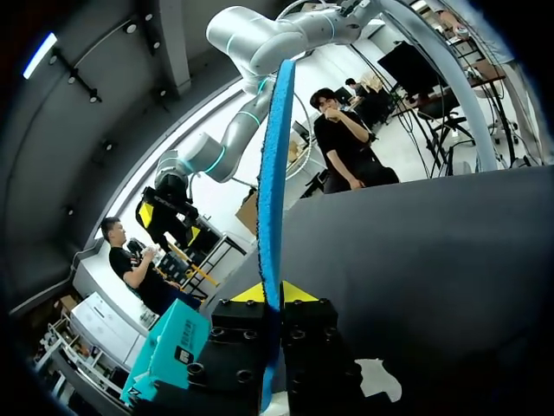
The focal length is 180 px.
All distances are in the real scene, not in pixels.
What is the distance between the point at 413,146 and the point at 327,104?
1.377 m

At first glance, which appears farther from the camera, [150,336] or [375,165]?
[375,165]

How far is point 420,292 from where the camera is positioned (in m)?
0.162

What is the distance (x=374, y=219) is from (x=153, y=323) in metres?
3.526

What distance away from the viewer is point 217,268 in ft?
9.993

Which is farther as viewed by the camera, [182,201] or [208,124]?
[208,124]

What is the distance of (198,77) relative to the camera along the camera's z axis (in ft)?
8.239

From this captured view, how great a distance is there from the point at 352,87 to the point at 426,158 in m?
2.800

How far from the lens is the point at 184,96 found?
2.501 meters

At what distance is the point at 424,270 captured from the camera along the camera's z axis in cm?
17.8

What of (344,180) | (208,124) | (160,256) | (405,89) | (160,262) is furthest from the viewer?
(208,124)

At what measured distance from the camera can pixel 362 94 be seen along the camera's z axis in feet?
9.595

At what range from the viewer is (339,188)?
128.5cm

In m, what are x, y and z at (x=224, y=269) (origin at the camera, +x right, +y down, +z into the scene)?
(-0.909, 1.015, 3.080)

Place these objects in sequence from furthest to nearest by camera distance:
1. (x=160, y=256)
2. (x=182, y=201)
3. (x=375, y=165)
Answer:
1. (x=160, y=256)
2. (x=375, y=165)
3. (x=182, y=201)

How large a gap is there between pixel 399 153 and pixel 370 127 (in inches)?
78.01

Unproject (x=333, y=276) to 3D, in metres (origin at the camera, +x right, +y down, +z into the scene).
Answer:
(0.114, 0.126, 0.330)

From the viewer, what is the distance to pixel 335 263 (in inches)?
14.01

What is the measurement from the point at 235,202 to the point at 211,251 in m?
0.984

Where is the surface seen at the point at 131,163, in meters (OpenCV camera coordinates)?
(-2.449, -0.830, 2.310)

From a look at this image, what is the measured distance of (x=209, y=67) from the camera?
254.0cm

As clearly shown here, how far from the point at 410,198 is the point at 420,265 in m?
0.161

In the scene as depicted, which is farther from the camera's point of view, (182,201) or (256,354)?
(182,201)
